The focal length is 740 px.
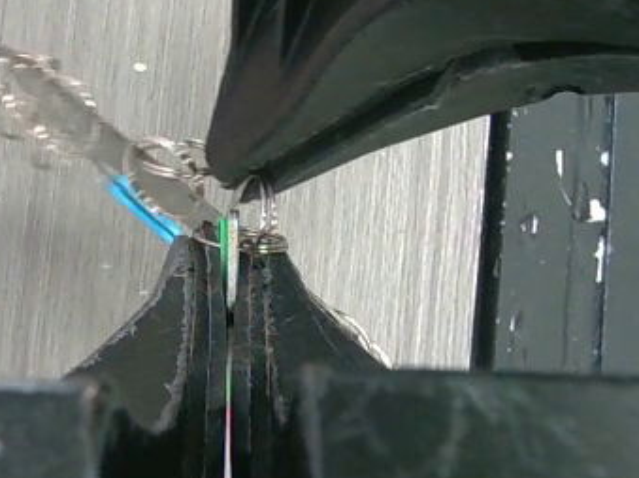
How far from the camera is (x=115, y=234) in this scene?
0.36 meters

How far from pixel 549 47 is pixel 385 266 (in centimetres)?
30.1

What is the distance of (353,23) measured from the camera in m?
0.10

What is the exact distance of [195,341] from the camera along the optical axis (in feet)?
0.31

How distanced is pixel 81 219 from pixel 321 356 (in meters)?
0.30

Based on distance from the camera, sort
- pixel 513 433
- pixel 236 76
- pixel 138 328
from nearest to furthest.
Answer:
pixel 513 433 → pixel 138 328 → pixel 236 76

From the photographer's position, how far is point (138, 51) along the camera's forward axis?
36.4cm

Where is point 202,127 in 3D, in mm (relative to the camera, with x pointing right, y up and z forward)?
(-60, 58, 373)

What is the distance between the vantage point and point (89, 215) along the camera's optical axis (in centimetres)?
36.2

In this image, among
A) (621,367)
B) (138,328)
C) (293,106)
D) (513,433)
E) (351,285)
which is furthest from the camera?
(621,367)

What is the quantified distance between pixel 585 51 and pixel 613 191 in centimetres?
35.1

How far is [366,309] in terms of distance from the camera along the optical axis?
1.294 ft

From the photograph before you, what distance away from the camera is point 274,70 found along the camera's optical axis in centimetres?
13.8

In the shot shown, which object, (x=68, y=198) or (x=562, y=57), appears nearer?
(x=562, y=57)

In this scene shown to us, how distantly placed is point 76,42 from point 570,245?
28.4 cm

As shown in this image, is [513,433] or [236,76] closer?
[513,433]

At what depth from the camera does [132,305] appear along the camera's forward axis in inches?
14.48

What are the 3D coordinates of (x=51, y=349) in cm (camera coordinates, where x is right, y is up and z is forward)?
(-13.2, -5.4, 35.9)

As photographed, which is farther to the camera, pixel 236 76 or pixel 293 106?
pixel 236 76

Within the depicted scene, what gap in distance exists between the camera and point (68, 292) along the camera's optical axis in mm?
360

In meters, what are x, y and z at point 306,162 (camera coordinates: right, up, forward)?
(-0.003, 0.015, 0.146)

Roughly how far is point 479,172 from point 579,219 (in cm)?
6.2
